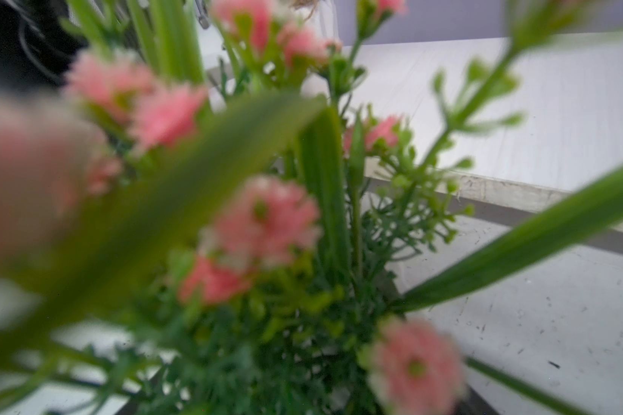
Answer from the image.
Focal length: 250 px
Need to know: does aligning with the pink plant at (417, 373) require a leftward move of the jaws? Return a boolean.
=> False
